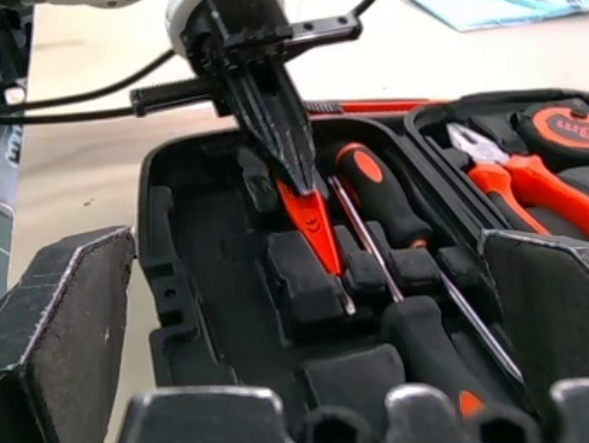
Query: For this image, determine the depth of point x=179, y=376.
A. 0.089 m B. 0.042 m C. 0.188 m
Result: C
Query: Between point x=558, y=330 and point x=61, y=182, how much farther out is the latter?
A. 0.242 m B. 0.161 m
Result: A
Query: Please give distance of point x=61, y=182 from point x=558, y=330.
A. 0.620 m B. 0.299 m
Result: B
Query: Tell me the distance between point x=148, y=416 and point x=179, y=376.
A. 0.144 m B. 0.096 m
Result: A
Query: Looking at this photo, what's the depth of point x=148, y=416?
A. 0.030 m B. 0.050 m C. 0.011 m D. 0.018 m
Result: B
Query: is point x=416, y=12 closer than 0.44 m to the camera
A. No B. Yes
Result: A
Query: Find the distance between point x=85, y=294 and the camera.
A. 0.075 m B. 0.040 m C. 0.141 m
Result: A
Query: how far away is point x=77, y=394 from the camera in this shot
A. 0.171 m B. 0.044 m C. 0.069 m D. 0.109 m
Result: C
